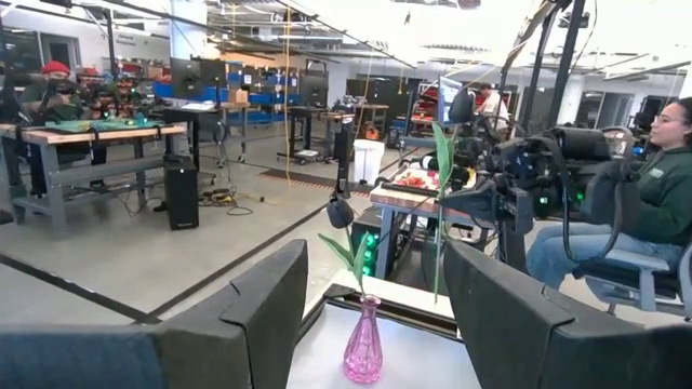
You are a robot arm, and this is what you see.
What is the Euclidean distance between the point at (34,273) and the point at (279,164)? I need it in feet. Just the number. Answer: 11.9
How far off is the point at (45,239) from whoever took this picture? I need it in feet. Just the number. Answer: 9.2
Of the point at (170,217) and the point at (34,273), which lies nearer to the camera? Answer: point at (34,273)
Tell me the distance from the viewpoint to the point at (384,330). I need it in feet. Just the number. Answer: 2.3
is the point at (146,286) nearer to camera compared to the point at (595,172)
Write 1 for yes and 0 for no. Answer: 0
